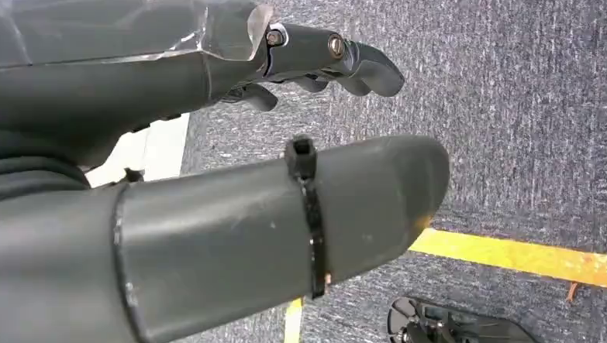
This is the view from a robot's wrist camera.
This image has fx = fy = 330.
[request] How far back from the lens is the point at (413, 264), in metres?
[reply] 0.575 meters.
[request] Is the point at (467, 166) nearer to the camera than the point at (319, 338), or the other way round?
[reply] The point at (467, 166).
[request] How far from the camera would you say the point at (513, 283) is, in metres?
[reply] 0.473 meters.
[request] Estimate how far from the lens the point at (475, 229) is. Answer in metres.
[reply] 0.519 meters.
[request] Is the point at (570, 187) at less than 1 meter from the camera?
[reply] Yes.
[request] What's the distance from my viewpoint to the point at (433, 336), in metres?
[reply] 0.486 meters.
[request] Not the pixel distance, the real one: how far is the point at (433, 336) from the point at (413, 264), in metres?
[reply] 0.123 meters.
